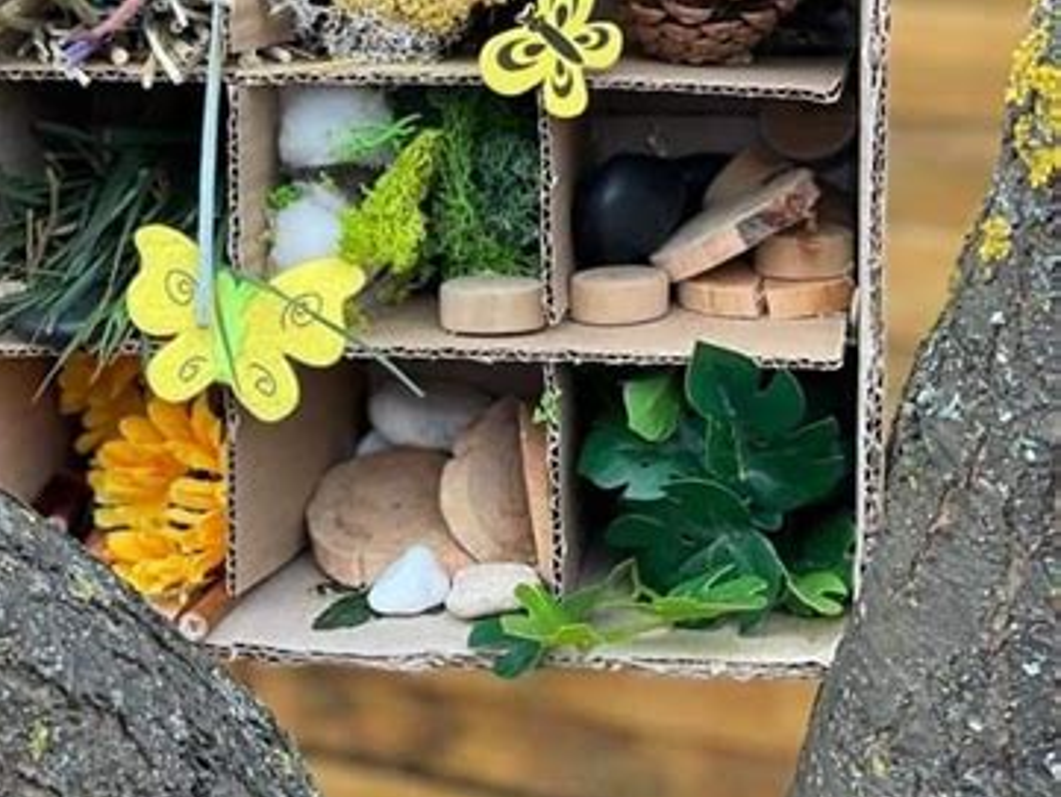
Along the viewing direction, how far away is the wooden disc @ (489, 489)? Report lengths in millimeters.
Roughly 848 mm

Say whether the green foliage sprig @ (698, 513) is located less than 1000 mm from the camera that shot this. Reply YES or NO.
YES

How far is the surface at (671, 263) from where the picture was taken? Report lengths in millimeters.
Roughly 826 mm

